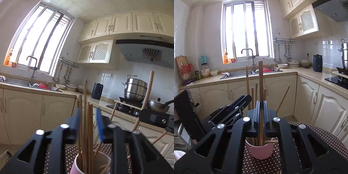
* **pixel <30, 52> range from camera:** 1.01 m
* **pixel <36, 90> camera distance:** 0.66 m
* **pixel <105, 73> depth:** 1.46 m
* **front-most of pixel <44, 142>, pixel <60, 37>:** pixel <44, 142>
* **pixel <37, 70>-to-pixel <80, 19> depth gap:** 0.23 m
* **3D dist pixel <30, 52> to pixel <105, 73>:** 1.36 m
